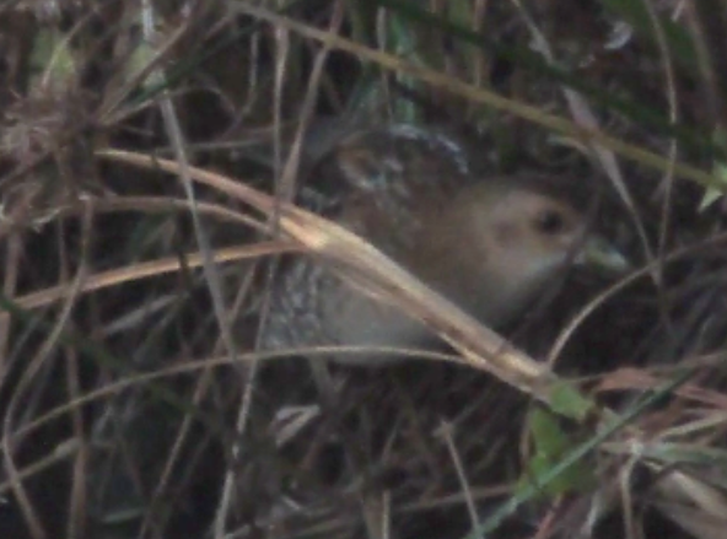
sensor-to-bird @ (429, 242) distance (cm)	75.8
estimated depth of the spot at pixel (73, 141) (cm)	74.3
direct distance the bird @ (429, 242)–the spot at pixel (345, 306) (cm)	3.5
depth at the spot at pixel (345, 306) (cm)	74.2
